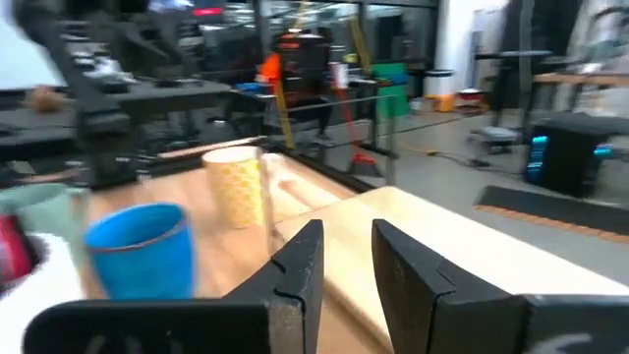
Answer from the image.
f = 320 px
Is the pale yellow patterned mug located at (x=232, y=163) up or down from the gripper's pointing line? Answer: Down
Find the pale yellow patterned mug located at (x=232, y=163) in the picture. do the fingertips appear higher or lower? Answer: Lower
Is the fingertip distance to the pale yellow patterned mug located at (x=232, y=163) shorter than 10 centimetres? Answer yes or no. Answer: No
